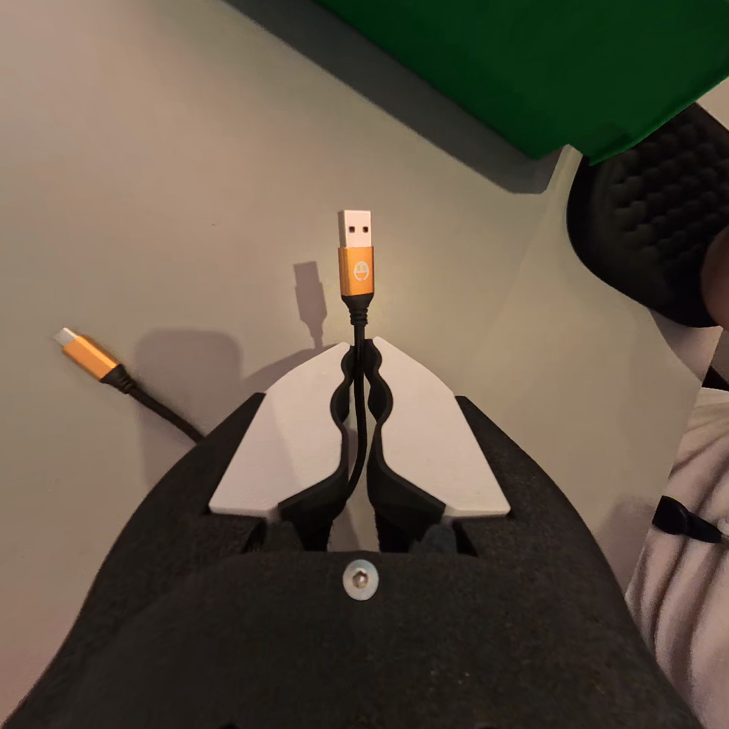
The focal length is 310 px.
Input: depth of point x=57, y=223
a) 7.1 cm
b) 28.0 cm
c) 14.1 cm
d) 3.6 cm
Output: c) 14.1 cm
Input: How far back from the lens is the sleeve at x=670, y=577?
a) 53.1 cm
b) 27.0 cm
Output: b) 27.0 cm
Input: Please report the distance between the lens and the orange USB-C plug at x=84, y=357.
a) 29.7 cm
b) 14.2 cm
c) 6.8 cm
d) 62.1 cm
Output: b) 14.2 cm
Input: Assess if the green bin at x=552, y=71 is at a larger distance from the camera than point x=501, y=177.
a) Yes
b) No
Output: b) No
Input: Depth-wise, point x=624, y=374 or point x=93, y=571: which comes first?
a) point x=624, y=374
b) point x=93, y=571
Output: b) point x=93, y=571
Input: The green bin at x=552, y=71 and the orange USB-C plug at x=84, y=357: distance?
a) 25.1 cm
b) 11.1 cm
c) 7.4 cm
d) 16.7 cm
Output: a) 25.1 cm
Input: Depth reading at point x=609, y=65?
a) 6.6 cm
b) 12.7 cm
Output: b) 12.7 cm
Input: Depth of point x=485, y=372 from the viewer?
a) 10.1 cm
b) 2.4 cm
c) 5.0 cm
d) 20.7 cm
Output: d) 20.7 cm
